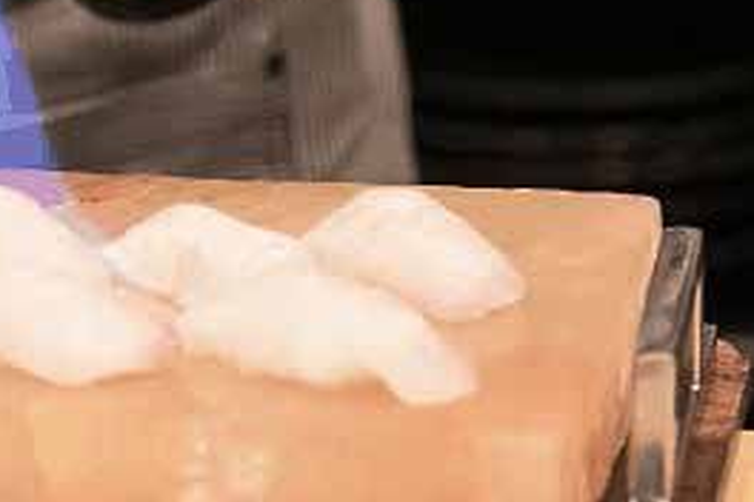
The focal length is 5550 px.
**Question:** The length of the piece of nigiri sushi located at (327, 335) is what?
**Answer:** around 0.2 ft

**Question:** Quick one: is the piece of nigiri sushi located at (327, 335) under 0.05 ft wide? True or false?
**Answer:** false

